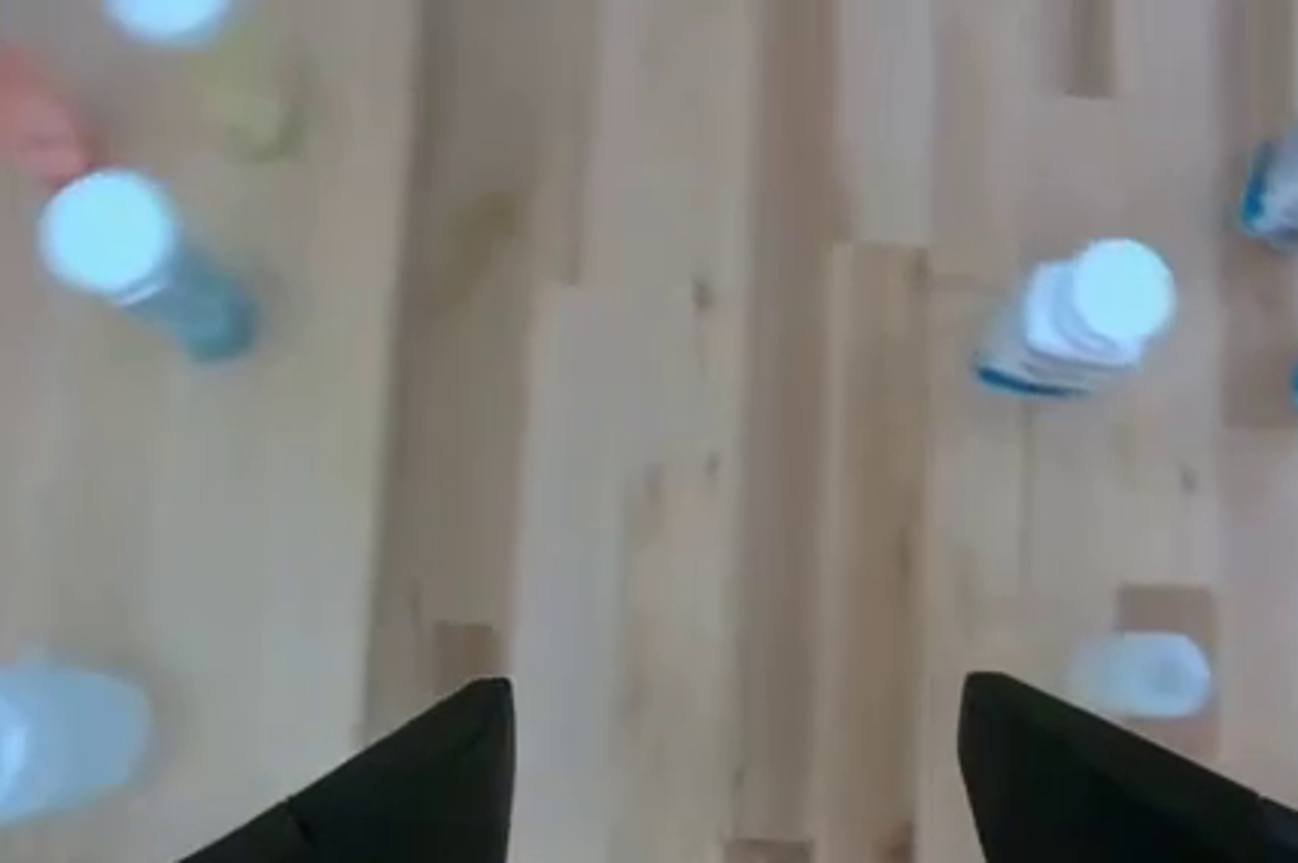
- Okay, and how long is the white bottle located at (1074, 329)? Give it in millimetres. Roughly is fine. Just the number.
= 74
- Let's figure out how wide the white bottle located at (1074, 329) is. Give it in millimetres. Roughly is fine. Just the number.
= 53
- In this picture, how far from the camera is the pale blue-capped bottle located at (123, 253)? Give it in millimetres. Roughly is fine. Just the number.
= 209
